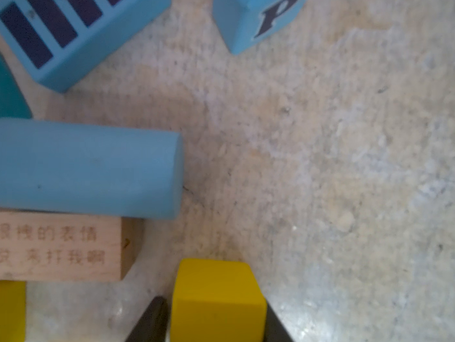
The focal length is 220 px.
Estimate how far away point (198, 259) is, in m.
0.096
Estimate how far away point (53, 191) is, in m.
0.066
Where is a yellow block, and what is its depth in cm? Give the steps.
Pixel: (219, 303)
Edges: (170, 319), (264, 324)
Span in pixels = sqrt((264 - 170)^2 + (324 - 319)^2) = 94 px
Physical span ≈ 3.1 cm
Distance from the camera = focal length * physical span / span in pixels = 220 * 3.1 / 94 = 7.3 cm
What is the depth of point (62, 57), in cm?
7.5
